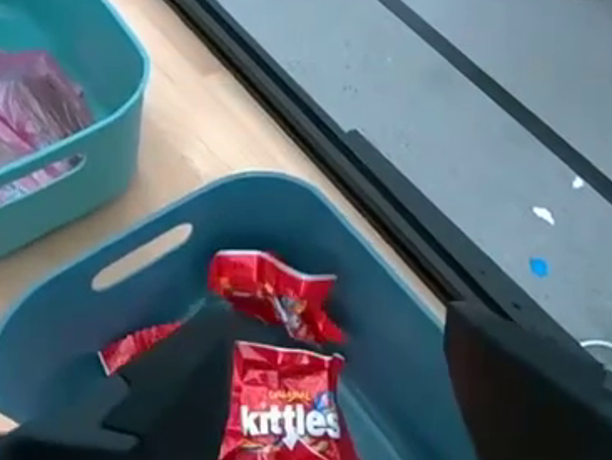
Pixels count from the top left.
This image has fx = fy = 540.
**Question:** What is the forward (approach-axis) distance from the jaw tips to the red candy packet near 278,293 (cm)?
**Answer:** 12.8

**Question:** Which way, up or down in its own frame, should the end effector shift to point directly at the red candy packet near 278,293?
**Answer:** down

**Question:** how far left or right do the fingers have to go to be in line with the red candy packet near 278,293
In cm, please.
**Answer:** 1.6 to the left

